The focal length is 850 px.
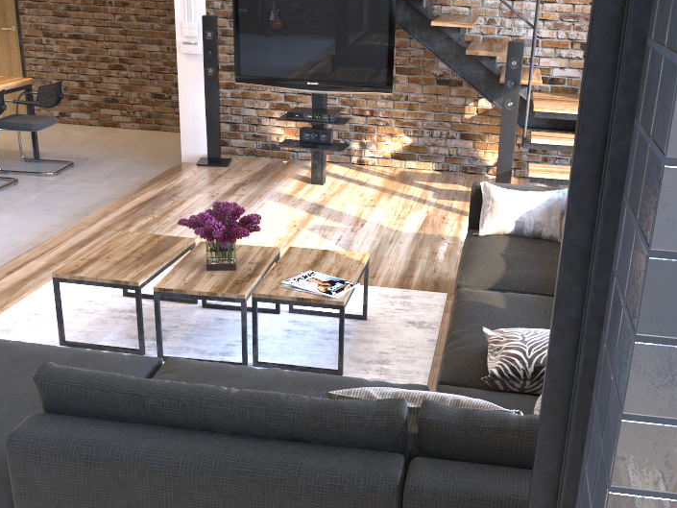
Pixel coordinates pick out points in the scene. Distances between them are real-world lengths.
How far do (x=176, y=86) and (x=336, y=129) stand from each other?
9.08ft

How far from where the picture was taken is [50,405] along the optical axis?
7.24 feet

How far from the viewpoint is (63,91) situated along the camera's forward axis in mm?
9816

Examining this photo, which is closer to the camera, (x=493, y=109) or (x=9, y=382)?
(x=9, y=382)

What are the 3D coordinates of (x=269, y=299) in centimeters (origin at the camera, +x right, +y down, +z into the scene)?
(-29, 19, 363)

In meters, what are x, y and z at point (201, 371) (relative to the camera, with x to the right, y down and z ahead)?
(-0.46, 0.40, 2.89)

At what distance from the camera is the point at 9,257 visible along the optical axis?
5.64 metres

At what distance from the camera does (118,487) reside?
81.3 inches

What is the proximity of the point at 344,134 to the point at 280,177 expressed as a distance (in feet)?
2.64

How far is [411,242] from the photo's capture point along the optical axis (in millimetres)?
5514

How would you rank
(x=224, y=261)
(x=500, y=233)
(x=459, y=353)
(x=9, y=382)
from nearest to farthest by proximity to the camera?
(x=9, y=382), (x=459, y=353), (x=224, y=261), (x=500, y=233)

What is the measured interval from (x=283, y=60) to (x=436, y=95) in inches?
57.7

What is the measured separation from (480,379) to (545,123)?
420 centimetres

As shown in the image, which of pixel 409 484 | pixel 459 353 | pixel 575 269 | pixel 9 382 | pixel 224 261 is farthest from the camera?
pixel 224 261

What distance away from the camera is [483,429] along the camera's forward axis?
198cm

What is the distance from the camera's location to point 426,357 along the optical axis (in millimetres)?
3870

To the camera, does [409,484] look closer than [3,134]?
Yes

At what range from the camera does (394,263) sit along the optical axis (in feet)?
16.8

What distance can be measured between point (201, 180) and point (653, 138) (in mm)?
6560

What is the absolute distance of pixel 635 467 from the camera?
19.3 inches

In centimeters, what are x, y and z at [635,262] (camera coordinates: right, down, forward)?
(17, 0, 49)

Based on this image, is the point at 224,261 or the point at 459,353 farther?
the point at 224,261

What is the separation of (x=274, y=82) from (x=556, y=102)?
7.06 ft
